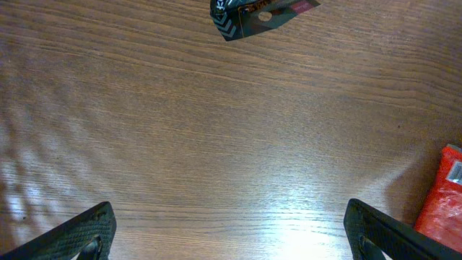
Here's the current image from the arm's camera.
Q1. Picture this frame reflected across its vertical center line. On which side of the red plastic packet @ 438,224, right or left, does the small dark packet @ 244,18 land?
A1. Right.

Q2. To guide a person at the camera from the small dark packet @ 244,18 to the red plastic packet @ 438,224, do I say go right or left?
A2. Right.

